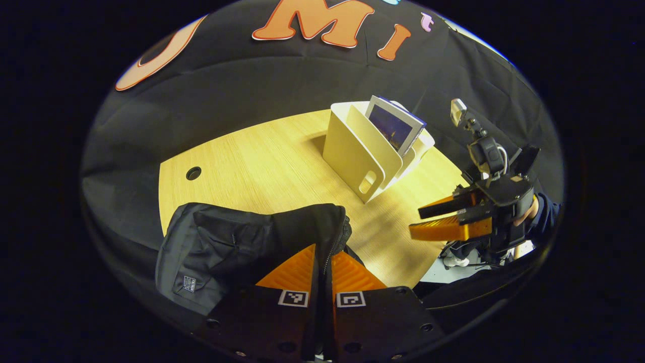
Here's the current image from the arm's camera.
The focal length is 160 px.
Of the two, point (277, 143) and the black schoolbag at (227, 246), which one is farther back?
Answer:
point (277, 143)
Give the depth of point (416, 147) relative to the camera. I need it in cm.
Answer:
47.5 centimetres
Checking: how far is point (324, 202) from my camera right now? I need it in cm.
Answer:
41.5 centimetres
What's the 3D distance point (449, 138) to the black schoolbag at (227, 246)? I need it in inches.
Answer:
58.1 inches
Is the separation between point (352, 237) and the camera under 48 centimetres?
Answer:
yes
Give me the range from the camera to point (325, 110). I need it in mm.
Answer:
723 millimetres
